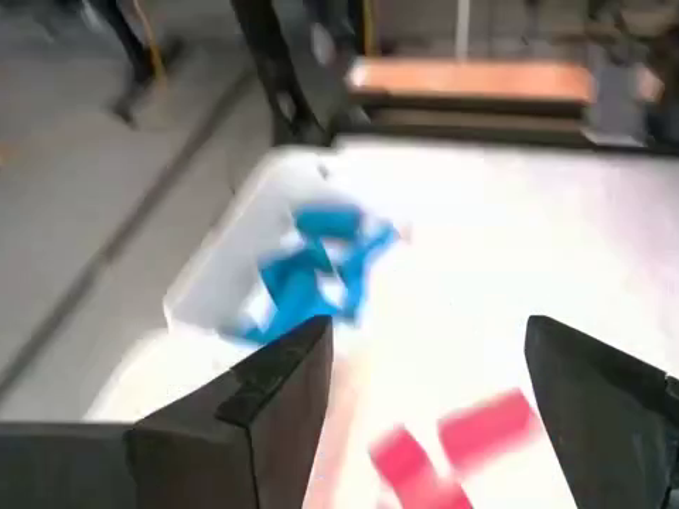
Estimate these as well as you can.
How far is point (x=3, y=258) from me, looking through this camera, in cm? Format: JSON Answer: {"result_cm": 199.0}
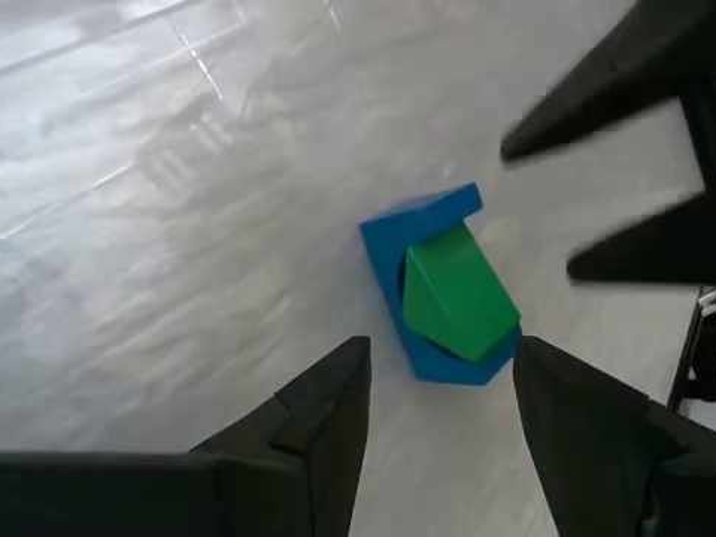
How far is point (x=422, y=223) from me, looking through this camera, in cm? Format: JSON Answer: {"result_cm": 14.0}
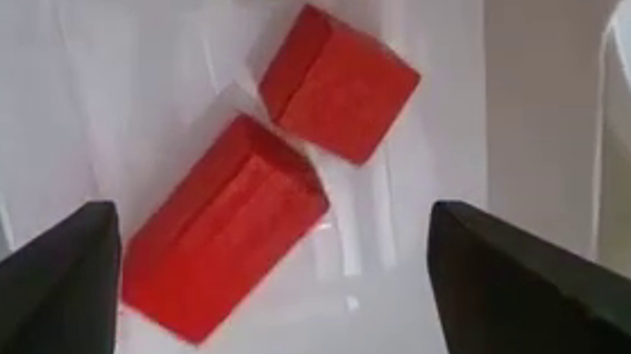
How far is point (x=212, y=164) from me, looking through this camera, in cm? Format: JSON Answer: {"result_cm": 21.4}
